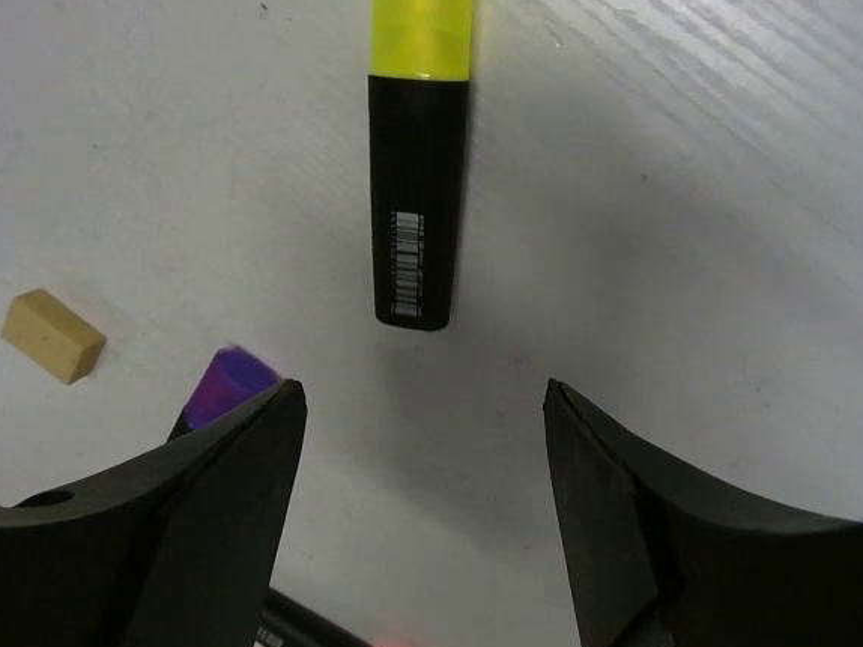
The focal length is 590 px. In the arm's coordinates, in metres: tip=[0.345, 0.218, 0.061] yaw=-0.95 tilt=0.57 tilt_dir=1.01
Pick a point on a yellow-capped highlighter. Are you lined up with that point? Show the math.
Yellow-capped highlighter: pixel (420, 78)
Going straight down, the gripper lands at: (463, 330)
Error right in the picture: about -0.008 m
Error up in the picture: about 0.075 m
Picture right, in the arm's axes = (cos(yaw), sin(yaw)) = (cos(-0.95), sin(-0.95)) = (0.582, -0.813)
Picture up, in the arm's axes = (-sin(yaw), cos(yaw)) = (0.813, 0.582)
Move = error right * picture right + error up * picture up = -0.008 * (0.582, -0.813) + 0.075 * (0.813, 0.582) = (0.056, 0.050) m
Goal = tip + move = (0.345, 0.218) + (0.056, 0.050) = (0.401, 0.268) m
Distance to move = sqrt(0.056^2 + 0.050^2) = 0.075 m
Lined up (within 0.02 m)? 0.075 >= 0.02, so no
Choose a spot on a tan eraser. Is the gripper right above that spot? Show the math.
Tan eraser: pixel (42, 327)
Going straight down, the gripper lands at: (463, 330)
Error right in the picture: about -0.159 m
Error up in the picture: about -0.009 m
Picture right, in the arm's axes = (cos(yaw), sin(yaw)) = (cos(-0.95), sin(-0.95)) = (0.582, -0.813)
Picture up, in the arm's axes = (-sin(yaw), cos(yaw)) = (0.813, 0.582)
Move = error right * picture right + error up * picture up = -0.159 * (0.582, -0.813) + (-0.009) * (0.813, 0.582) = (-0.100, 0.124) m
Goal = tip + move = (0.345, 0.218) + (-0.100, 0.124) = (0.245, 0.342) m
Distance to move = sqrt((-0.100)^2 + 0.124^2) = 0.159 m
Lined up (within 0.02 m)? 0.159 >= 0.02, so no
